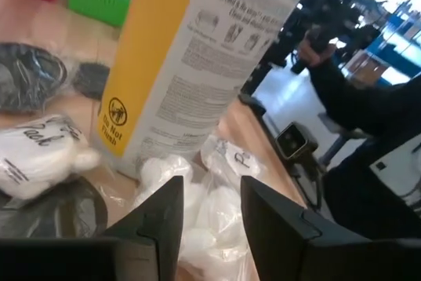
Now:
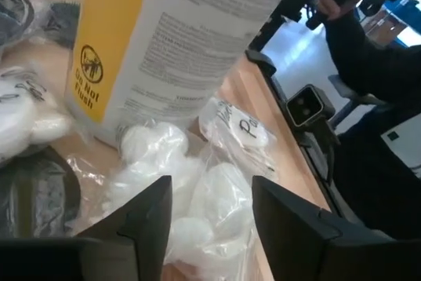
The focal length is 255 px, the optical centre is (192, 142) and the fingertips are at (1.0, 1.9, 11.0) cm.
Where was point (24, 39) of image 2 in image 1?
[60, 93]
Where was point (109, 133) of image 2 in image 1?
[129, 164]
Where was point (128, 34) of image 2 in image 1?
[148, 90]
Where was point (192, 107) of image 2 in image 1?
[195, 142]
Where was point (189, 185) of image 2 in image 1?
[195, 205]
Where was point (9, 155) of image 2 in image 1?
[56, 181]
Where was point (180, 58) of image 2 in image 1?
[186, 106]
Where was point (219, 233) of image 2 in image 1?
[221, 241]
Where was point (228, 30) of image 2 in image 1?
[221, 85]
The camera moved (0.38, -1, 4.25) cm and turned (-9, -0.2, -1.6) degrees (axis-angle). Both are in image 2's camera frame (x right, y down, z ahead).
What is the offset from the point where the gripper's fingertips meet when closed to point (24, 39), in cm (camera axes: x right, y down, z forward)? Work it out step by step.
Same point in image 1: (60, 93)
Lens distortion: small
With the camera's turn undone = (60, 93) rotated by (9, 0.2, 1.6) degrees = (57, 46)
Shift in x = 57 - 24 = 33 px
Pixels from centre = 57 - 192 = -135 px
Depth = (focal length * move right - pixels from centre * move ahead) / shift = (255 * 0.38 - (-135) * 4.25) / 33 = (96.9 - (-573.75)) / 33 = 670.65 / 33 = 20.3 cm
Right of the camera ~ -13.6 cm
Down from the camera ~ -8.3 cm
From the fingertips = (right, down, depth) - fingertips = (-13.6, -8.3, 20.3) - (1.0, 1.9, 11.0) = (-14.6, -10.2, 9.3) cm
Between the fingers? no
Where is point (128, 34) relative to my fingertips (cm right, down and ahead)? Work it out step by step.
Same point in image 1: (148, 90)
Lens distortion: small
With the camera's turn undone = (148, 90) rotated by (9, 0.2, 1.6) degrees = (149, 45)
Shift in x = 149 - 128 = 21 px
Pixels from centre = 149 - 192 = -43 px
Depth = (focal length * move right - pixels from centre * move ahead) / shift = (255 * 0.38 - (-43) * 4.25) / 21 = (96.9 - (-182.75)) / 21 = 279.65 / 21 = 13.3 cm
Right of the camera = (x - centre x) * depth / focal length = (128 - 192) * 13.3 / 255 = -3.3 cm
Down from the camera = (y - centre y) * depth / focal length = (34 - 142) * 13.3 / 255 = -5.6 cm
From the fingertips = (right, down, depth) - fingertips = (-3.3, -5.6, 13.3) - (1.0, 1.9, 11.0) = (-4.3, -7.5, 2.3) cm
Between the fingers? no
